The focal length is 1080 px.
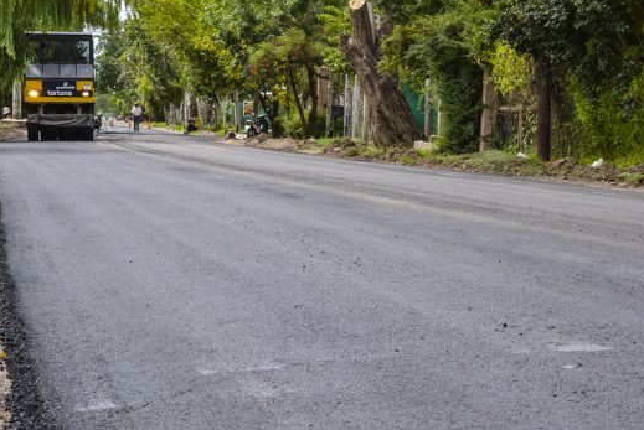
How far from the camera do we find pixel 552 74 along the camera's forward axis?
22.7 m

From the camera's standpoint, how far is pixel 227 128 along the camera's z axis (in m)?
59.3

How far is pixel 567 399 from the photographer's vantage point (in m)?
4.40

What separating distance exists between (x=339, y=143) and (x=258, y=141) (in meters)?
7.83

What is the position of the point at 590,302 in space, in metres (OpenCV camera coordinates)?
(1.61, 0.53, 6.48)

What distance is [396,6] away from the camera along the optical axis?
29.0 m

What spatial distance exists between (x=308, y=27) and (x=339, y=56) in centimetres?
499

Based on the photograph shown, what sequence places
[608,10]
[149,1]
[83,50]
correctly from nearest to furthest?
[608,10] < [83,50] < [149,1]

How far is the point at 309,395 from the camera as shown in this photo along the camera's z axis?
4.50m

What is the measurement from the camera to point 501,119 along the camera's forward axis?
1001 inches

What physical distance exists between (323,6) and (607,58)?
2195 centimetres

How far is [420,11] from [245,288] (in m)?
22.4

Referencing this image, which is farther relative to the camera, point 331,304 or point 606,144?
point 606,144

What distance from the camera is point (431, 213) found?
11.8 meters

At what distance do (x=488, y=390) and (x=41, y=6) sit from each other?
3128cm

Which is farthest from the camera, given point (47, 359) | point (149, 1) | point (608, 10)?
point (149, 1)

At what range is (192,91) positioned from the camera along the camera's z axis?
2374 inches

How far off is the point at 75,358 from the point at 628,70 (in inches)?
659

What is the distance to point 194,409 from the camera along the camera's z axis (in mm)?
4335

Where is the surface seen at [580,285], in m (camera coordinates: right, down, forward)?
(1.70, 0.46, 7.11)

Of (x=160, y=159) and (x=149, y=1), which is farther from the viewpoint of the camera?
(x=149, y=1)

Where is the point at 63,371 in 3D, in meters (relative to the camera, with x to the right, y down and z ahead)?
(-1.20, 0.72, 4.99)

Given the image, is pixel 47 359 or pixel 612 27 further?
pixel 612 27
